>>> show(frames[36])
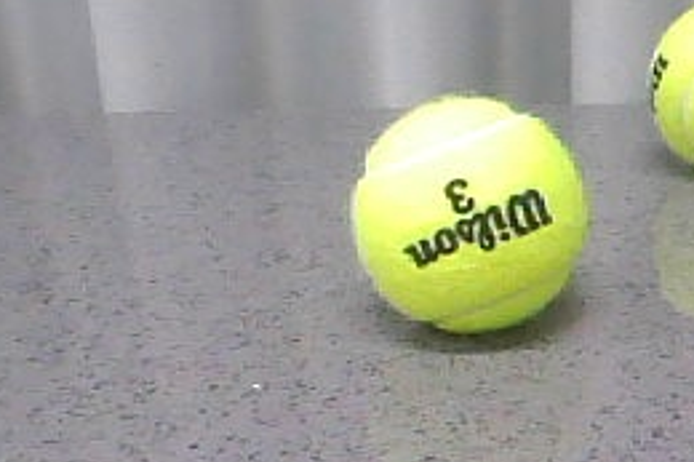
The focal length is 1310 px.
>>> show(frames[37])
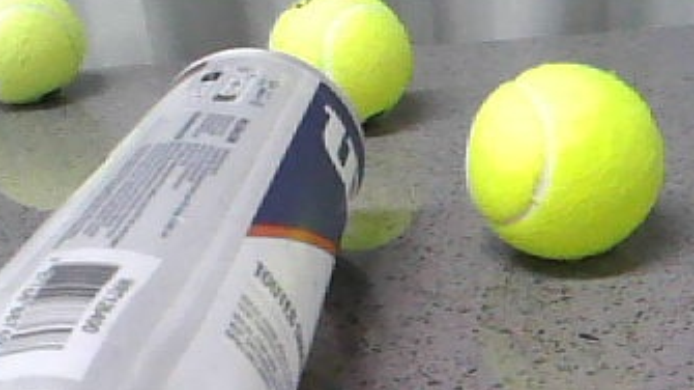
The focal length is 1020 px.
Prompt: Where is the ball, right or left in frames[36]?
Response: Right

